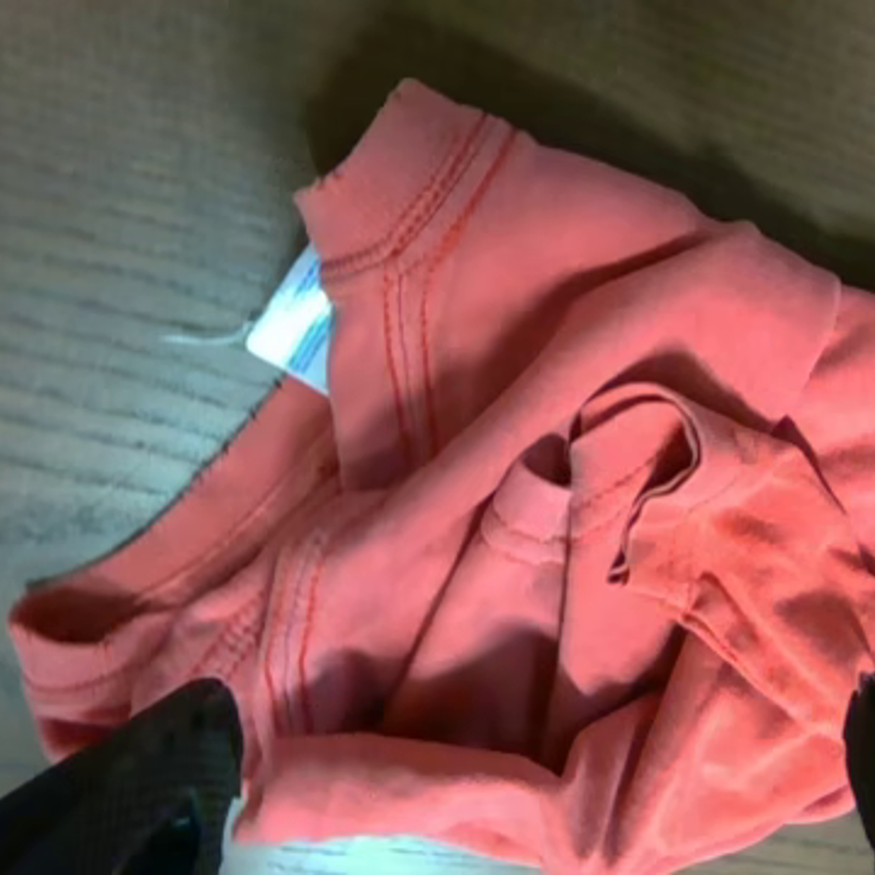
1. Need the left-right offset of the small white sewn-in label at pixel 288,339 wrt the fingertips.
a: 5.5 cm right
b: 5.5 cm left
b
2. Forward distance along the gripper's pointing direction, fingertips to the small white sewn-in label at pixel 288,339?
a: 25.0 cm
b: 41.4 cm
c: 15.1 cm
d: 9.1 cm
d
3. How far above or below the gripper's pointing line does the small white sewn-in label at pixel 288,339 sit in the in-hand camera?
1.7 cm up.
